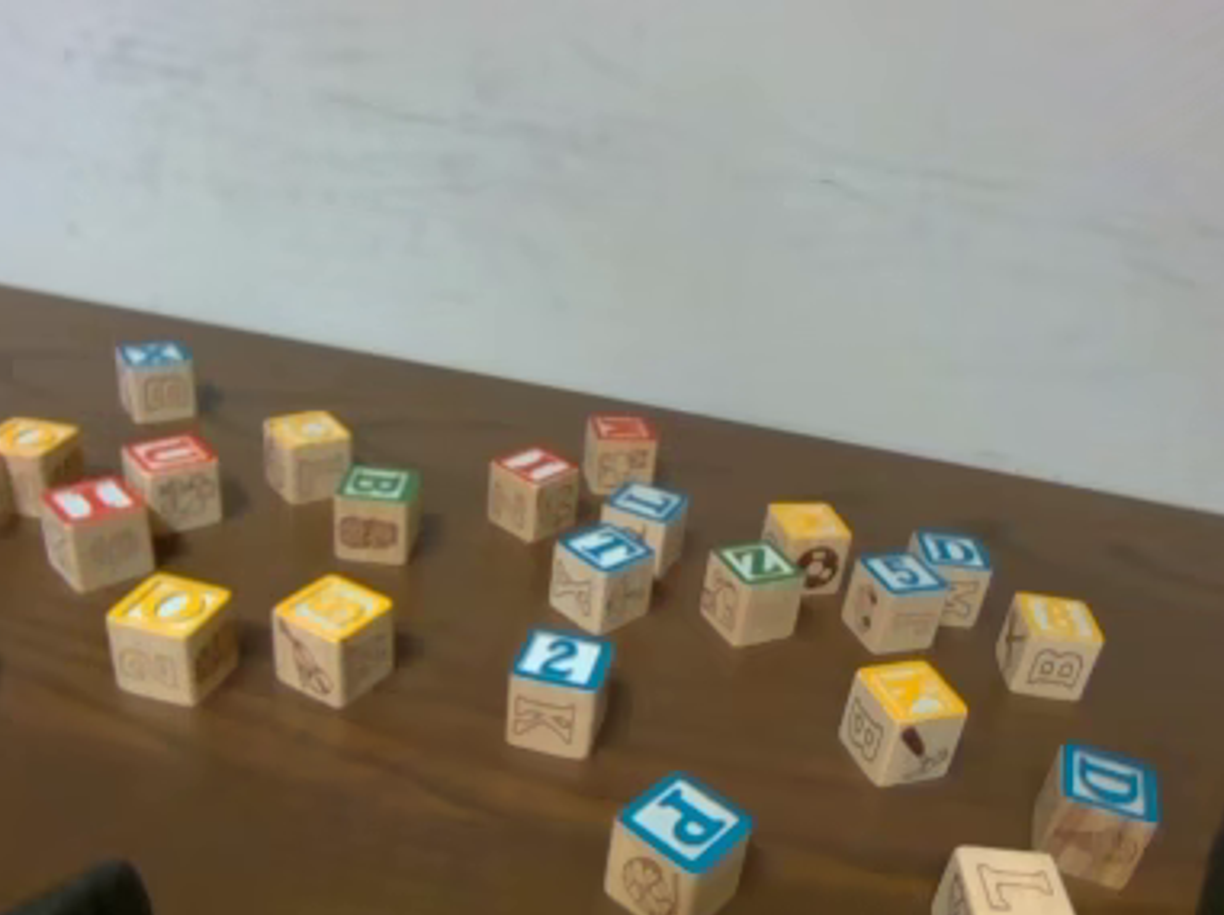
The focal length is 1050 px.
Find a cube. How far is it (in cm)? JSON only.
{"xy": [907, 711], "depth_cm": 36.1}
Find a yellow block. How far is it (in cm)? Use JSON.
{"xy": [171, 605], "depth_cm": 34.9}
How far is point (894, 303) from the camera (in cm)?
58.1
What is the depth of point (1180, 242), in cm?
54.4
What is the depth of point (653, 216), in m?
0.58
